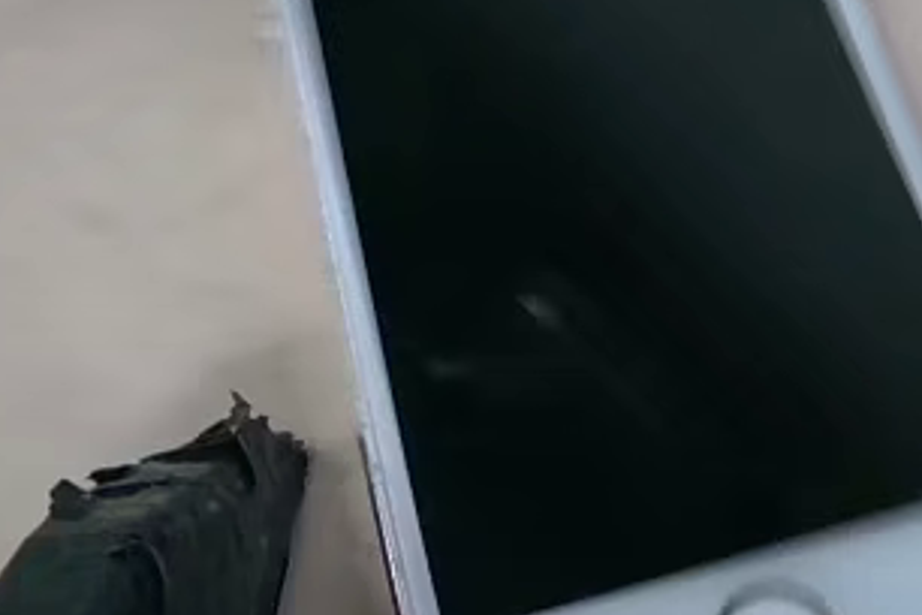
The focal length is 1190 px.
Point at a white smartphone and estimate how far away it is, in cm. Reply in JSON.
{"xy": [727, 510], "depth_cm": 9.5}
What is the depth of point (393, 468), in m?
0.096
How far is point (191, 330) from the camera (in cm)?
11.0
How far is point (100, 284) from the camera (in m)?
0.111
